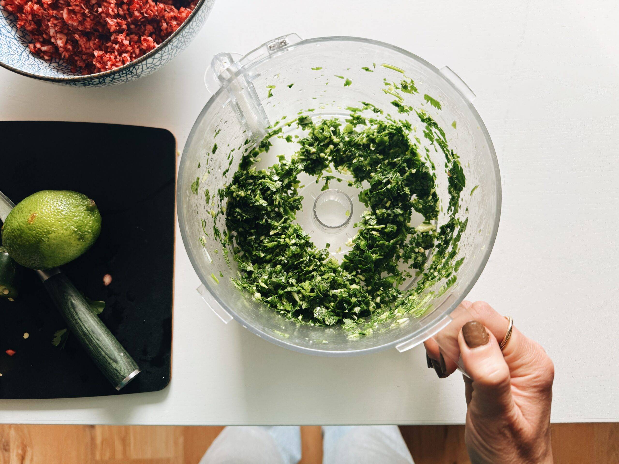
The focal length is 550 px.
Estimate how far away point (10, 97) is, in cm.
38.8
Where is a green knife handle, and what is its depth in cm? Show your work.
Location: (90, 329)
Edge pixels: (46, 270), (128, 381)
Size in the image = sqrt((128 - 46)**2 + (381 - 270)**2) = 138 px
True size ~ 9.2 cm
Depth = focal length * true size / size in the image = 550 * 9.2 / 138 = 36.7 cm
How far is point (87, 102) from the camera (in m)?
0.389
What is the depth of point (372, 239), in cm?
37.2
